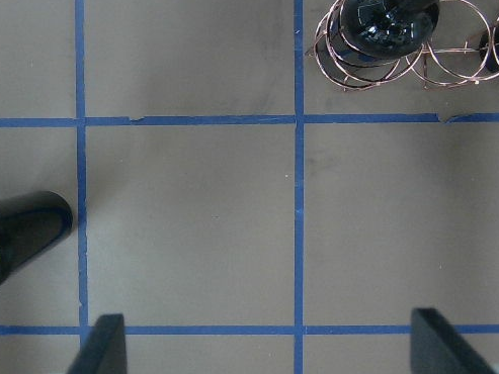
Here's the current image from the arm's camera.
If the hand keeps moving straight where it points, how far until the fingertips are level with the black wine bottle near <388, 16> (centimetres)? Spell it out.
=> Nineteen centimetres.
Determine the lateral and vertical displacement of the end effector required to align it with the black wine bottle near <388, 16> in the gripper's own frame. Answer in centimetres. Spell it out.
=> Right ten centimetres, then up fourteen centimetres.
